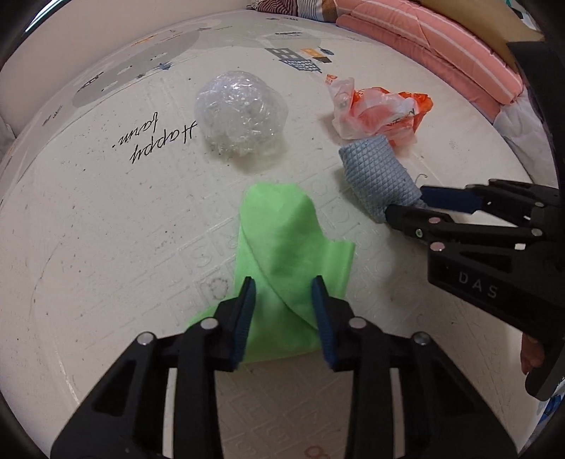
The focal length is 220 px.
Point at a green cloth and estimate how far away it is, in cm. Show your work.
Position in the image: (283, 249)
Endpoints: (234, 270), (347, 279)
Span in the image = √((347 − 234)² + (279 − 270)²) = 113 px
Physical span ≈ 7.0 cm
Depth = focal length × physical span / span in the image = 220 × 7.0 / 113 = 13.6 cm
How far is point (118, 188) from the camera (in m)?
0.152
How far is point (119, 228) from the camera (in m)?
0.137
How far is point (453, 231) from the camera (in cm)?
7.7
